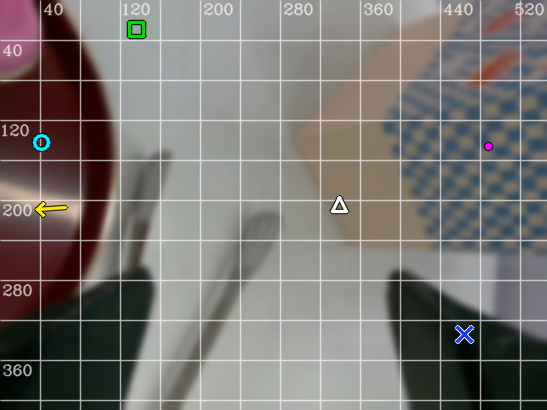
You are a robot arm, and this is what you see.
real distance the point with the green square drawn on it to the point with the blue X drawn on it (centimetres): 32
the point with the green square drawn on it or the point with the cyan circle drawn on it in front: point with the cyan circle drawn on it
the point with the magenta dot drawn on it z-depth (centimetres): 32
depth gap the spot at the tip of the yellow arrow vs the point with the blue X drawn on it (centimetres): 19
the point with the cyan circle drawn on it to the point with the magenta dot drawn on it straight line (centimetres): 31
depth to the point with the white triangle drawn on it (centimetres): 46
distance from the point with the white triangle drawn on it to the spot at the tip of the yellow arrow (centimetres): 29
